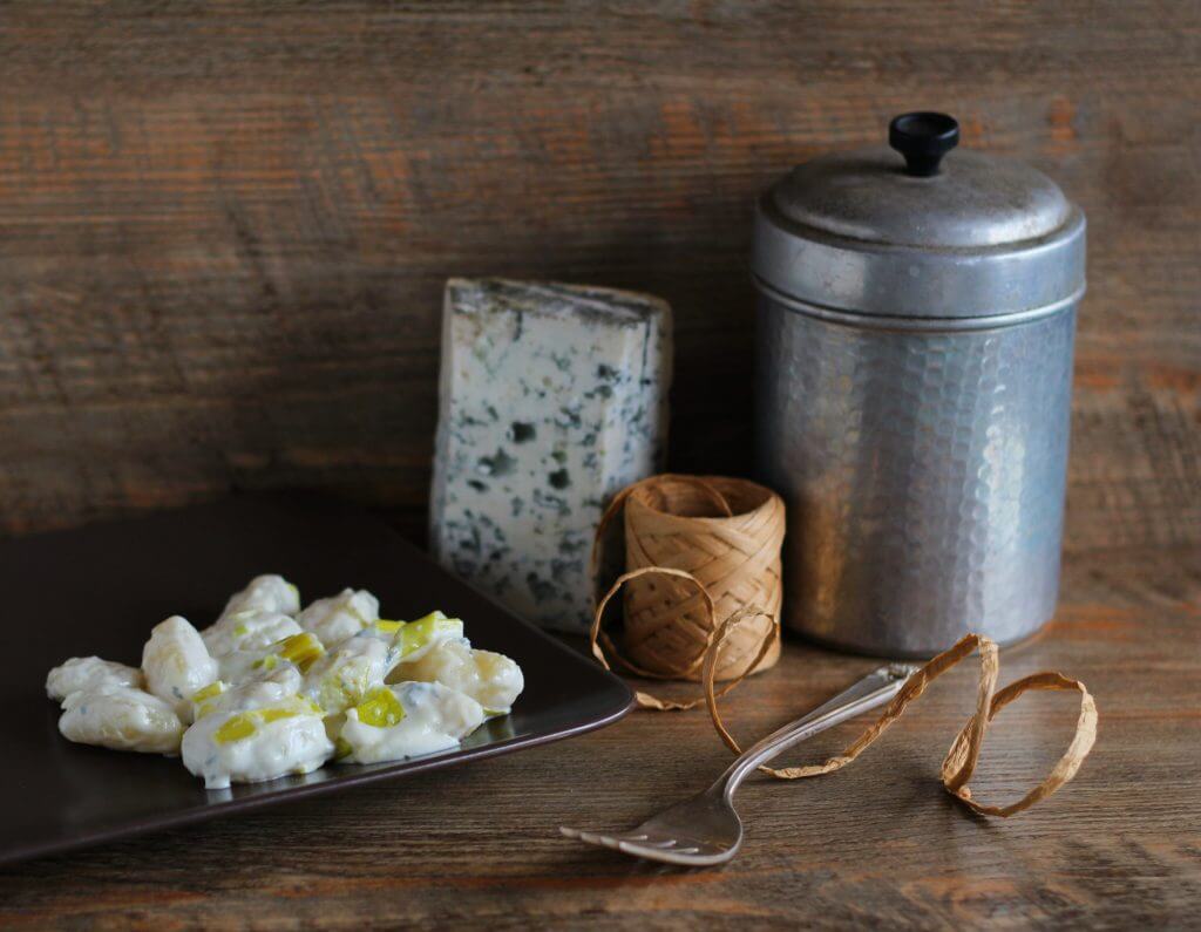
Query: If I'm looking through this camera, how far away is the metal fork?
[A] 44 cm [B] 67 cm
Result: B
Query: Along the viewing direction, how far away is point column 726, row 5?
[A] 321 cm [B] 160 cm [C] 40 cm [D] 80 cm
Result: D
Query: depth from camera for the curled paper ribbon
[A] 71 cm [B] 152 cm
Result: A
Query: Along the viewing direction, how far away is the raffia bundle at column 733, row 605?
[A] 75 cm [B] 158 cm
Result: A
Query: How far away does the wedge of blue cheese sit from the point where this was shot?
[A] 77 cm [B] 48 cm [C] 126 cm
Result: A
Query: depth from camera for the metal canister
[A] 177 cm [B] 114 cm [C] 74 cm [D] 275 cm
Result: C
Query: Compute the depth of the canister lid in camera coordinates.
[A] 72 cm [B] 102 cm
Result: A
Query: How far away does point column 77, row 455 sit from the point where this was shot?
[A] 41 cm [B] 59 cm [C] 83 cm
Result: C
